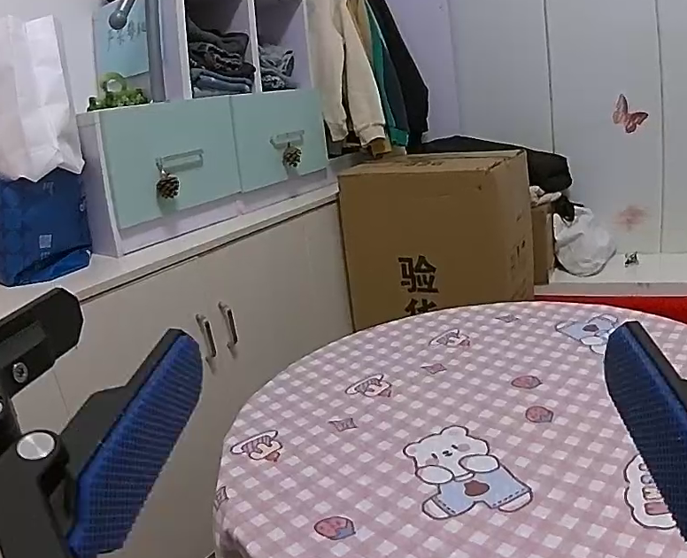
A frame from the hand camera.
> Measure the straight-line distance from the surface at (476, 208) to the surface at (393, 453). Answer in cm. Format: JSON
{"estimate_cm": 88.5}
> In terms of depth, which comes first from the camera: the surface at (356, 365) or the surface at (476, 208)? Format: JSON
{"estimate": "surface at (356, 365)"}
> Between the surface at (305, 338) and the surface at (356, 365), how far is it (cm)? Format: JSON
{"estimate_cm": 75.5}
